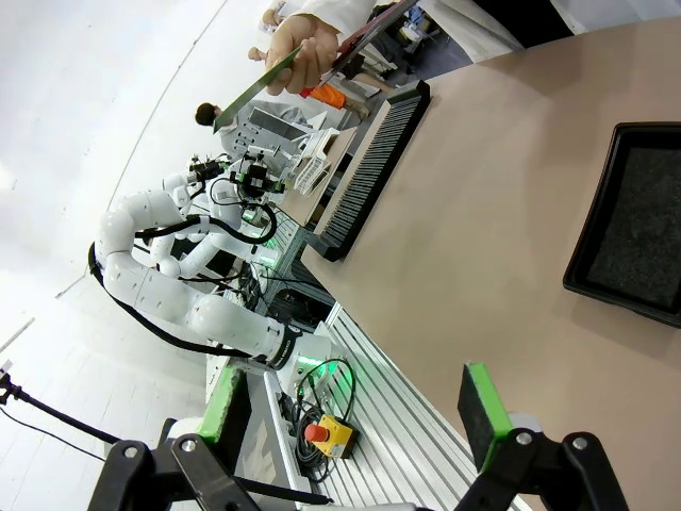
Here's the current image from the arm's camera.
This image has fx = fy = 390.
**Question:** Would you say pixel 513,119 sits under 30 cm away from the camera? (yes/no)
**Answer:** No.

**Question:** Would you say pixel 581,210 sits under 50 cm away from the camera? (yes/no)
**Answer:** Yes.

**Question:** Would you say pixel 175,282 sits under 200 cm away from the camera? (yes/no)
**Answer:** Yes.

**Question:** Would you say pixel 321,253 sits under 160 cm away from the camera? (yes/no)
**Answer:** Yes.

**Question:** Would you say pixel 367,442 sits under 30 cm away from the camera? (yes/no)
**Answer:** No.

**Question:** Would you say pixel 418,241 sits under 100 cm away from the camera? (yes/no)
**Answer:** Yes.

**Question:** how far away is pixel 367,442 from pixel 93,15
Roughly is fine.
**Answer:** 617 cm.

